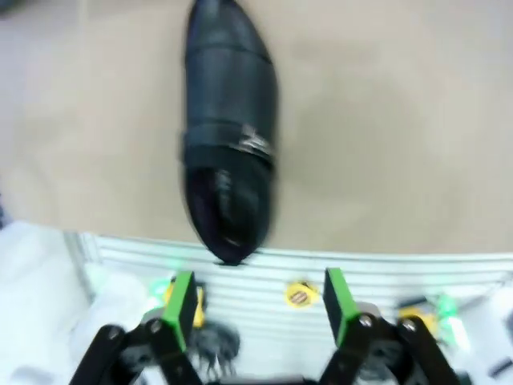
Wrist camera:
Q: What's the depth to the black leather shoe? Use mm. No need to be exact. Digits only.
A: 233
